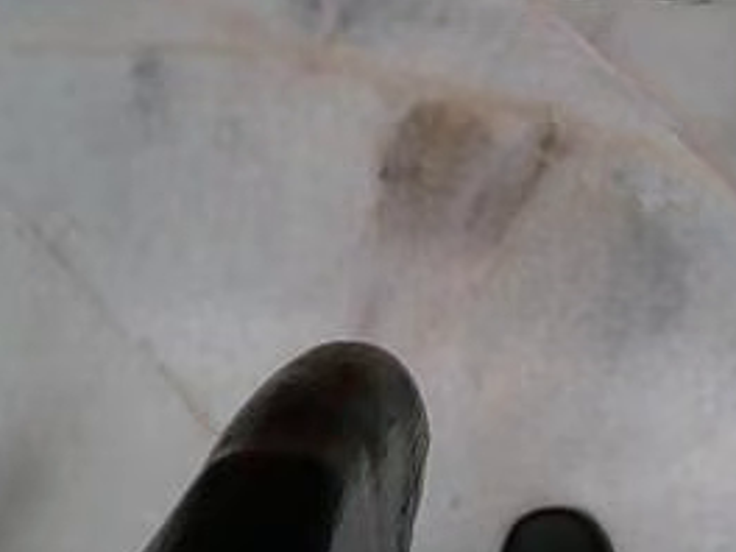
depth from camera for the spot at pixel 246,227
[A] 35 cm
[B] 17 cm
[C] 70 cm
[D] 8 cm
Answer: C
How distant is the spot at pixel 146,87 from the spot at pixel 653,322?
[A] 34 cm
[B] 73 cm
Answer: A
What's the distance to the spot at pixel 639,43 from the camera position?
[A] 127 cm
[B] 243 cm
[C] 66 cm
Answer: C
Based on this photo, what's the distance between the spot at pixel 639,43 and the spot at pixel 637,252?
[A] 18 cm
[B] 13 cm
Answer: B
